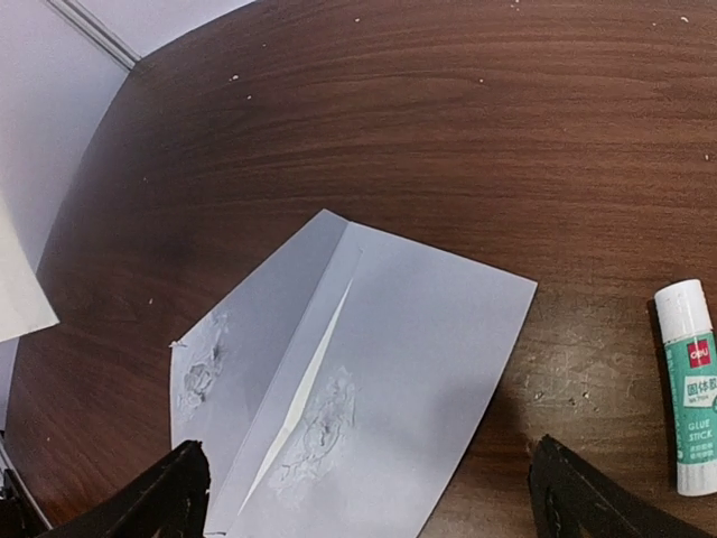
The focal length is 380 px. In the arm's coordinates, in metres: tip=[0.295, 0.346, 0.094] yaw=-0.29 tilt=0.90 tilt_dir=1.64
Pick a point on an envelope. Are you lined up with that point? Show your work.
Envelope: at (334, 386)
Spot straight below the gripper: (441, 448)
Offset right in the image ≈ -0.055 m
Offset up in the image ≈ 0.033 m
Image right, in the arm's axes = (cos(yaw), sin(yaw)) = (cos(-0.29), sin(-0.29)) = (0.958, -0.286)
Image up, in the arm's axes = (-sin(yaw), cos(yaw)) = (0.286, 0.958)
Move = offset right * image right + offset up * image up = -0.055 * (0.958, -0.286) + 0.033 * (0.286, 0.958) = (-0.043, 0.047) m
Goal = tip + move = (0.295, 0.346) + (-0.043, 0.047) = (0.252, 0.393) m
Length of the move = sqrt((-0.043)^2 + 0.047^2) = 0.064 m
Lined up (within 0.02 m)? 0.064 >= 0.02, so no
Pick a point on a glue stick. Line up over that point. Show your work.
Glue stick: at (686, 324)
Spot straight below the gripper: (441, 448)
Offset right in the image ≈ 0.113 m
Offset up in the image ≈ 0.037 m
Image right, in the arm's axes = (cos(yaw), sin(yaw)) = (cos(-0.29), sin(-0.29)) = (0.958, -0.286)
Image up, in the arm's axes = (-sin(yaw), cos(yaw)) = (0.286, 0.958)
Move = offset right * image right + offset up * image up = 0.113 * (0.958, -0.286) + 0.037 * (0.286, 0.958) = (0.119, 0.003) m
Goal = tip + move = (0.295, 0.346) + (0.119, 0.003) = (0.414, 0.349) m
Length of the move = sqrt(0.119^2 + 0.003^2) = 0.119 m
Lined up already (within 0.02 m)? 0.119 >= 0.02, so no
